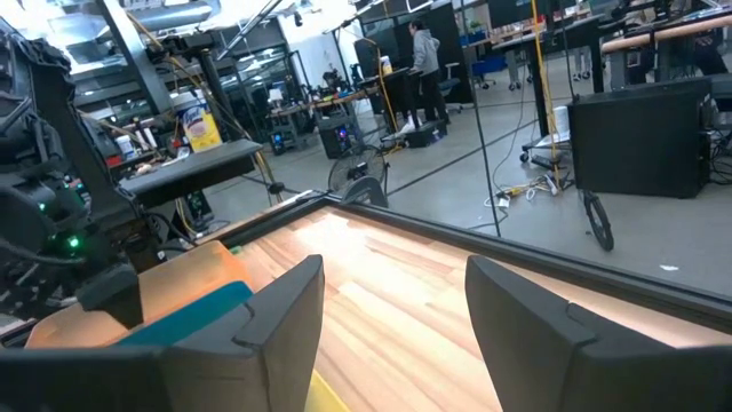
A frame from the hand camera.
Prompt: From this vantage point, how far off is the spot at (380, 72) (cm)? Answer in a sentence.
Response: The distance between the lens and the spot at (380, 72) is 432.3 cm.

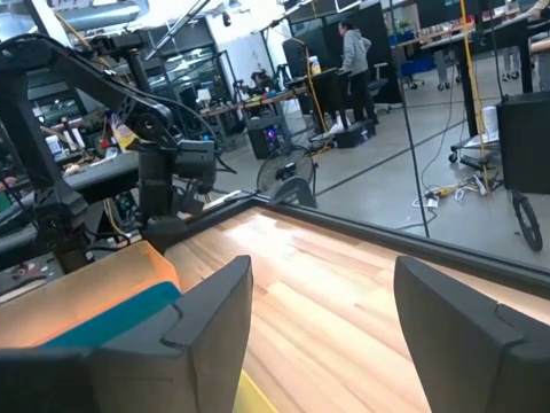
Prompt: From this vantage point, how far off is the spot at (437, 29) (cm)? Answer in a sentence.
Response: The distance between the lens and the spot at (437, 29) is 367.1 cm.

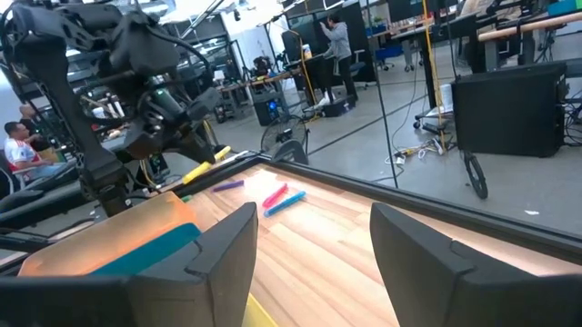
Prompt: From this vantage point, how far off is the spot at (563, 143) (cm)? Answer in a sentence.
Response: The distance between the lens and the spot at (563, 143) is 183.6 cm.

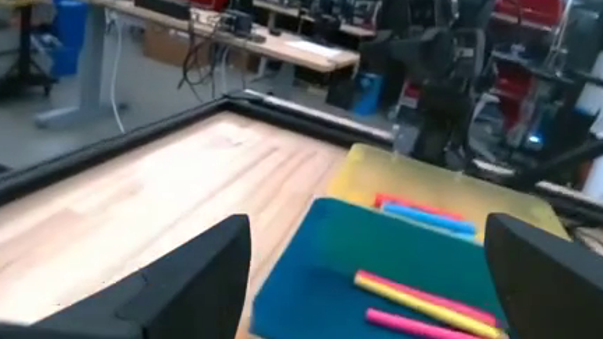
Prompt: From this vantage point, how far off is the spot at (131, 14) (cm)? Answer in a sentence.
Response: The distance between the lens and the spot at (131, 14) is 236.0 cm.

